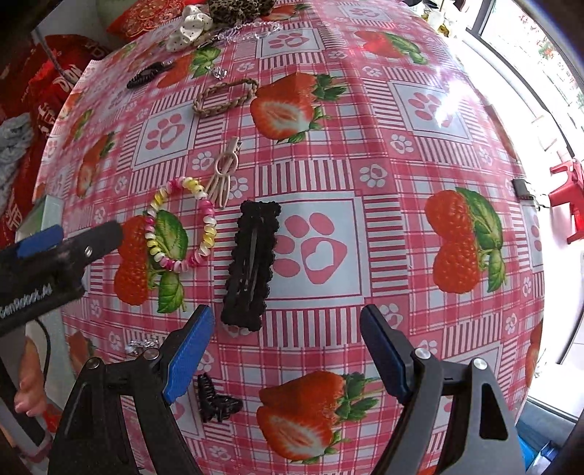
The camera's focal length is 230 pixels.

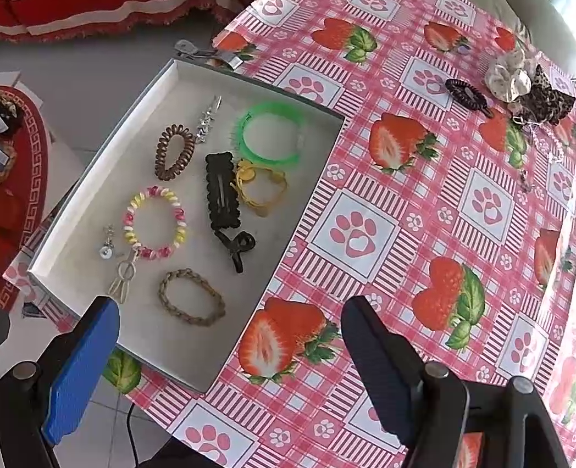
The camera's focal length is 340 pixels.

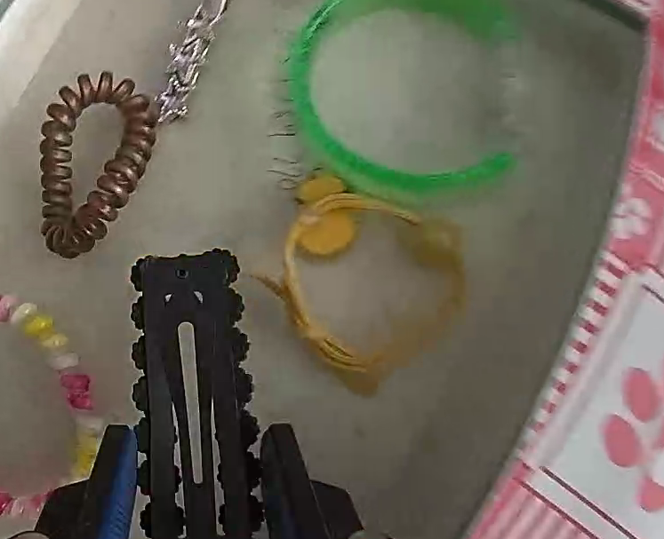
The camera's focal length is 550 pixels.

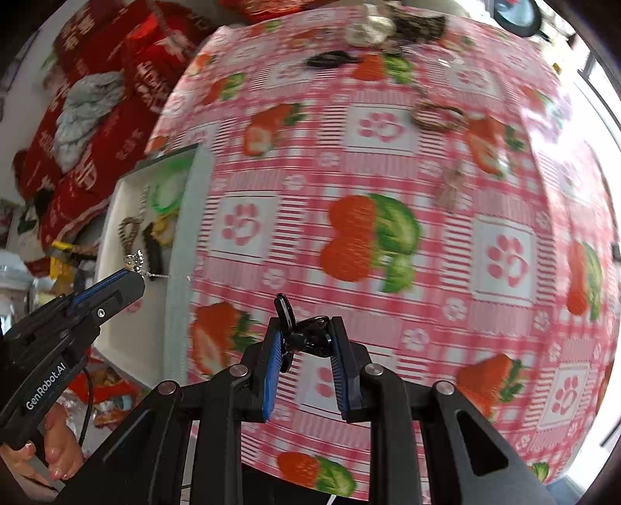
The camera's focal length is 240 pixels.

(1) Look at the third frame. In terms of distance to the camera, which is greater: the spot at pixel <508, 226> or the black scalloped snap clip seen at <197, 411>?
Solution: The spot at pixel <508, 226>, by depth.
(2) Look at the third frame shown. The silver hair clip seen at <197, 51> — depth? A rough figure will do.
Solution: 0.17 meters, roughly.
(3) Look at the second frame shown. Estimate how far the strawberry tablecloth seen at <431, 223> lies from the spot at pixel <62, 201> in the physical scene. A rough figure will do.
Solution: I'd say 0.38 meters.
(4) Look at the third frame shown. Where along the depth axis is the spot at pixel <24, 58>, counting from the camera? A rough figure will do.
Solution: Approximately 0.18 meters.
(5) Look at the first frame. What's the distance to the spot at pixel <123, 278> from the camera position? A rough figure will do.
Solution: Looks like 0.16 meters.
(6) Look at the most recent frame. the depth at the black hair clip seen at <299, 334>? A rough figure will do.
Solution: About 0.11 meters.
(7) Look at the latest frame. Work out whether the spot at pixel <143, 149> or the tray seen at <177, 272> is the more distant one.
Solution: The spot at pixel <143, 149> is farther.
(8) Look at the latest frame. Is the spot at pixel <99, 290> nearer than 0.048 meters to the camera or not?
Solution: no
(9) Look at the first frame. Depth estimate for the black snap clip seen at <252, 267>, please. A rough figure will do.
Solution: The depth is 0.14 meters.
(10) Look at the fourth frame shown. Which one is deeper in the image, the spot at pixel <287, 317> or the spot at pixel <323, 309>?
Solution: The spot at pixel <323, 309> is the farther one.
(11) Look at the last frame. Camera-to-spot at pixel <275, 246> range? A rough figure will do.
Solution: Depth: 0.22 meters.
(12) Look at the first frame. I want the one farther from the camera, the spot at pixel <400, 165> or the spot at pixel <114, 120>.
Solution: The spot at pixel <114, 120> is more distant.
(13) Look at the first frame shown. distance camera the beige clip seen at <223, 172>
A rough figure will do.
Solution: It's roughly 0.15 meters from the lens.
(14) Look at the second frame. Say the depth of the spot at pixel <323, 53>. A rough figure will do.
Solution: The camera is 0.39 meters from the spot at pixel <323, 53>.
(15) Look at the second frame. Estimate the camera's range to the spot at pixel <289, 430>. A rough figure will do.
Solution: 0.27 meters, roughly.
